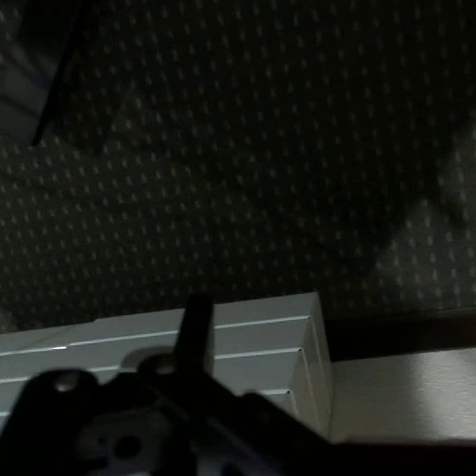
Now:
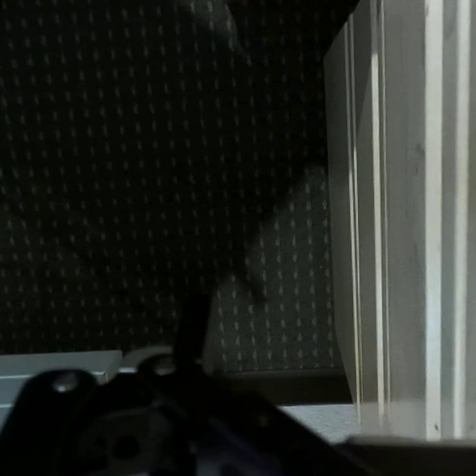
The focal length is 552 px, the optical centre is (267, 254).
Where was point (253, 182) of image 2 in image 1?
[443, 84]
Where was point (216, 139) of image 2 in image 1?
[394, 38]
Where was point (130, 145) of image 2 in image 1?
[294, 63]
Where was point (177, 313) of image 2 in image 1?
[362, 250]
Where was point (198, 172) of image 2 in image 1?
[375, 82]
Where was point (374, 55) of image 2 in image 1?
out of view
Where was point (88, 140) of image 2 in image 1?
[247, 66]
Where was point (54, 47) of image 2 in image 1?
out of view
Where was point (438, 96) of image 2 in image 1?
out of view
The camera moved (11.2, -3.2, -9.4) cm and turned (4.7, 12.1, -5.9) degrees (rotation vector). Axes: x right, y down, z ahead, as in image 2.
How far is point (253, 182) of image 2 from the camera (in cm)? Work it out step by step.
Match in image 1: (443, 84)
Lens distortion: small
Without the rotation = (443, 84) rotated by (-4.7, -12.1, 5.9) degrees = (332, 151)
Shift in x = 332 - 253 = 79 px
Pixels from centre = 332 - 267 = 65 px
Depth = (focal length × move right - pixels from centre × move ahead) / shift = (552 × 11.2 - 65 × (-9.4)) / 79 = (6182.4 - (-611)) / 79 = 6793.4 / 79 = 86.0 cm
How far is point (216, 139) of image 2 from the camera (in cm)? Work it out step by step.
Match in image 1: (394, 38)
Lens distortion: small
Without the rotation = (394, 38) rotated by (-4.7, -12.1, 5.9) degrees = (292, 102)
Shift in x = 292 - 216 = 76 px
Pixels from centre = 292 - 267 = 25 px
Depth = (focal length × move right - pixels from centre × move ahead) / shift = (552 × 11.2 - 25 × (-9.4)) / 76 = (6182.4 - (-235)) / 76 = 6417.4 / 76 = 84.4 cm
